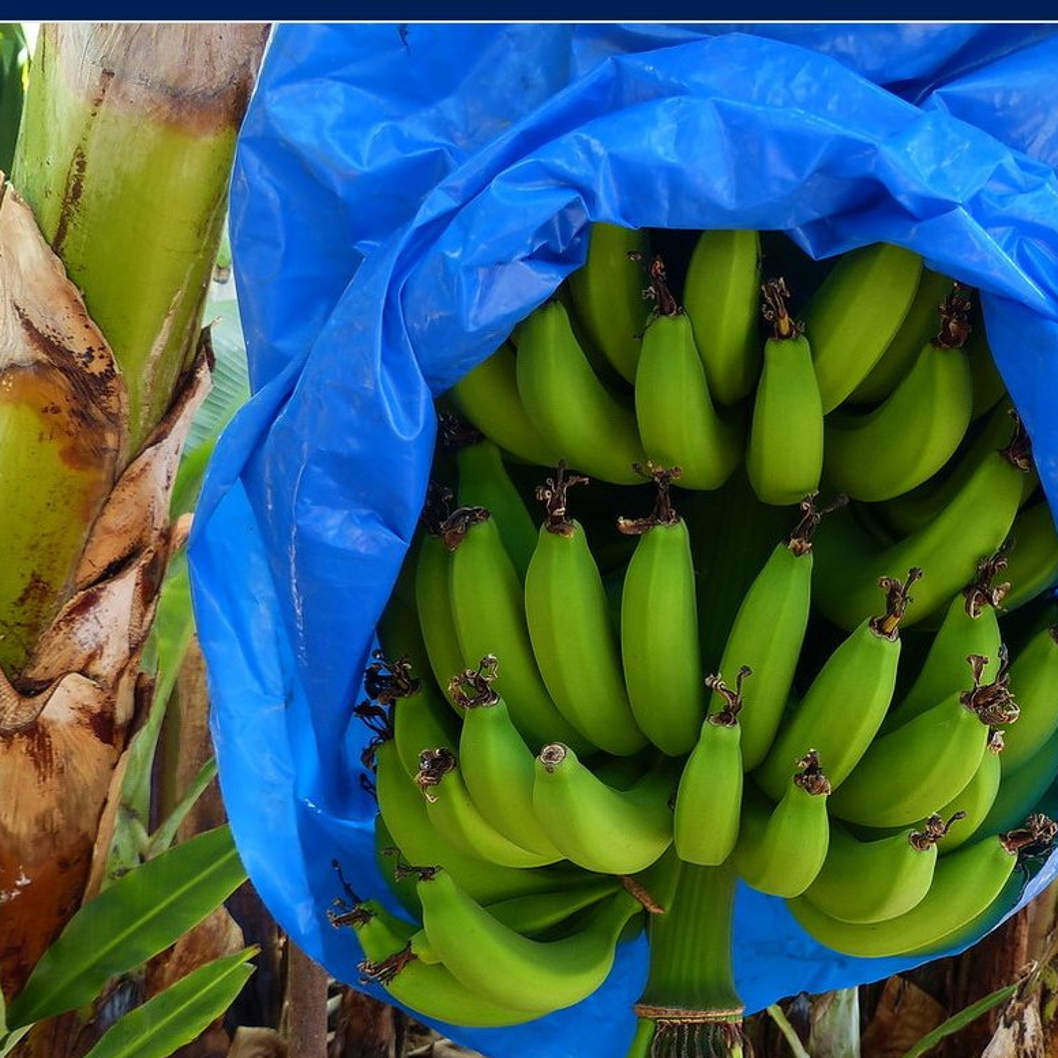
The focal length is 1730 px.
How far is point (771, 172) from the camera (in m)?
0.94
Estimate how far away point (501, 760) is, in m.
1.01
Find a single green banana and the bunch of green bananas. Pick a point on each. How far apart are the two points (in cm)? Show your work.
Single green banana: at (576, 630), depth: about 104.9 cm
Bunch of green bananas: at (708, 701), depth: about 107.0 cm
Difference across the image: about 9.1 cm
Depth difference = 107.0 - 104.9 = 2.1 cm
Distance = sqrt(difference across the image^2 + depth difference^2) = sqrt(9.1^2 + 2.1^2) = 9.3 cm
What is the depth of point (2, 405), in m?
1.26
